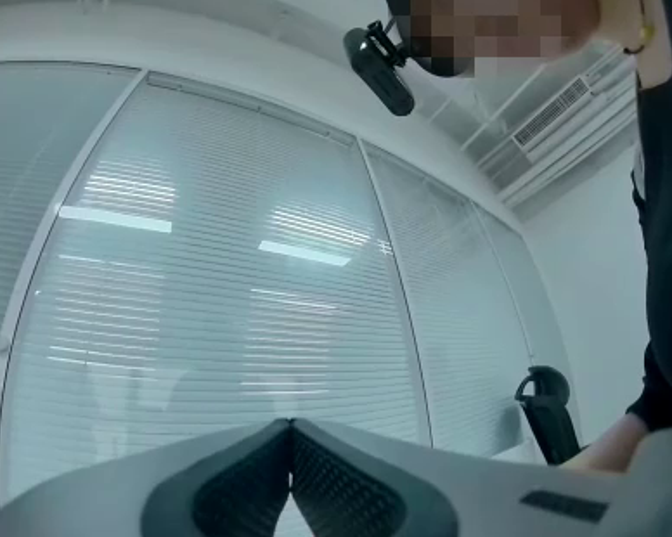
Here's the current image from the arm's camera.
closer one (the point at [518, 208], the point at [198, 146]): the point at [198, 146]
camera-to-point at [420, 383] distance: 80 cm
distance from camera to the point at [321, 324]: 70 cm
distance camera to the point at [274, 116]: 110 cm
